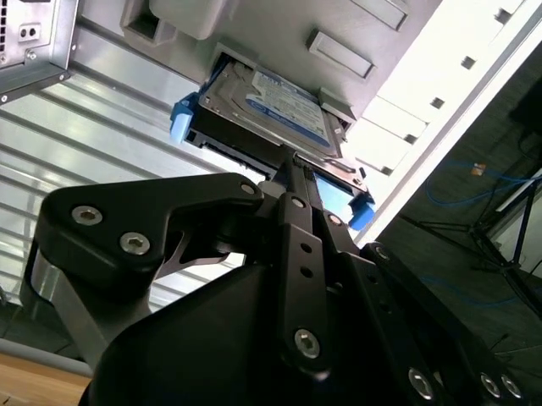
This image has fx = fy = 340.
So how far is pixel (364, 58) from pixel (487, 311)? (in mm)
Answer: Roughly 1732 mm.
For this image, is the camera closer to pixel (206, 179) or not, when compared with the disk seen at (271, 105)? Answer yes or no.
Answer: yes
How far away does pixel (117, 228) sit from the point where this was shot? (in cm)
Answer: The depth is 7.5 cm.
